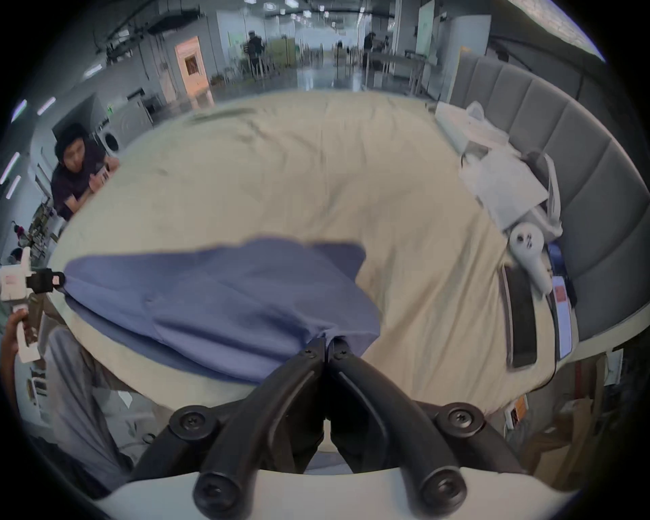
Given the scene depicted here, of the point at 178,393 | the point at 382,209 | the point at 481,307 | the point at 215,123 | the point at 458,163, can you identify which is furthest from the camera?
the point at 215,123

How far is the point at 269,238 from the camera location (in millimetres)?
245

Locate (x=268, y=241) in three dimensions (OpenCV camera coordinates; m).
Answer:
(-0.072, -0.024, 0.240)

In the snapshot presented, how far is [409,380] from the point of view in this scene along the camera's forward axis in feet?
0.525

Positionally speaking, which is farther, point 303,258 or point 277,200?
point 277,200

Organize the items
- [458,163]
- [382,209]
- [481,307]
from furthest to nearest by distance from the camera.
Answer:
[458,163]
[382,209]
[481,307]

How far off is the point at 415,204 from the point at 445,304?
0.161 m

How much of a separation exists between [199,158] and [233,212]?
0.896 ft

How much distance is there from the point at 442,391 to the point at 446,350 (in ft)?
0.154

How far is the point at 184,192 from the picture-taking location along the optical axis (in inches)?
12.15

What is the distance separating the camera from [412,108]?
54.6 centimetres

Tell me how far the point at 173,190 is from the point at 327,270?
1.256 ft

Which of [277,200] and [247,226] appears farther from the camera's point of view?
[277,200]

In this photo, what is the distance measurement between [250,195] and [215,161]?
7.16 inches

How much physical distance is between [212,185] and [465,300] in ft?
1.482

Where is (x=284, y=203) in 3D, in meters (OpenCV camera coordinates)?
(-0.061, -0.084, 0.277)

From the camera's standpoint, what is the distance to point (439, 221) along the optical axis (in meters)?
0.259

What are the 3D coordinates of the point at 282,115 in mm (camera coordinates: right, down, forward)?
(-129, -442, 474)

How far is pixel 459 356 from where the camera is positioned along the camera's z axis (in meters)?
0.167

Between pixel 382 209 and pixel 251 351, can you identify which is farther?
pixel 382 209

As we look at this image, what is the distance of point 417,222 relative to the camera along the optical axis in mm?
258

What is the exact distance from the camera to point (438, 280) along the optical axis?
21.3 centimetres

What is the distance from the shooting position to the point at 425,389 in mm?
153
